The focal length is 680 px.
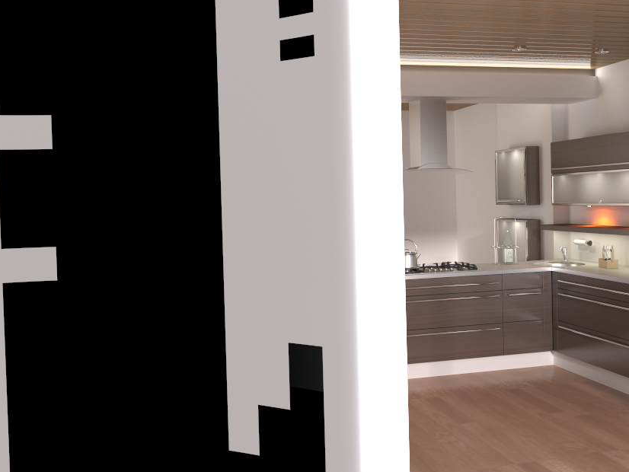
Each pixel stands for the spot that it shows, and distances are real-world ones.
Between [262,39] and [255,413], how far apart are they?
1097mm

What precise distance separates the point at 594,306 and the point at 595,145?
1381 mm

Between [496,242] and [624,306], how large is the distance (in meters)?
2.37

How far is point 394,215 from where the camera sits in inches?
83.3

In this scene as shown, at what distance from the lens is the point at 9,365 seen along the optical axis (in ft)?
6.02

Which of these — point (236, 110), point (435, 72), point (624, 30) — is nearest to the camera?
point (236, 110)

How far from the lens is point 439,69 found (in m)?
5.82

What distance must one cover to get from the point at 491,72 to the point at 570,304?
7.00 feet

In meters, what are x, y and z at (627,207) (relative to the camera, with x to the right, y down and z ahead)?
(2.72, -0.25, 5.88)

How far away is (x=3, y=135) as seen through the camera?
1802 millimetres

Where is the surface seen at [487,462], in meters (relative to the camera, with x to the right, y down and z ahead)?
(1.02, 1.33, 4.01)

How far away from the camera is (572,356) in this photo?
5.83 meters

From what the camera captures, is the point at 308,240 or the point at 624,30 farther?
the point at 624,30

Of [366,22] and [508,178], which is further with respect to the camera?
[508,178]

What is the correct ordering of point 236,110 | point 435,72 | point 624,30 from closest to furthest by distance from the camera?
point 236,110 < point 624,30 < point 435,72

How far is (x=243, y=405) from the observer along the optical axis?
1997mm

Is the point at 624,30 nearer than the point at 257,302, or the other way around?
the point at 257,302

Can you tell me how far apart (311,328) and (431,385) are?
3854mm

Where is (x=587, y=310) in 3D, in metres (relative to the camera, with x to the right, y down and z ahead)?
(2.25, 0.61, 5.60)

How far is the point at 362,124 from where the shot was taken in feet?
6.72

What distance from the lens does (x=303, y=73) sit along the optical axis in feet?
6.55

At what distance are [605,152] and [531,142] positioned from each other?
139cm

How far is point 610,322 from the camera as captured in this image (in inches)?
210
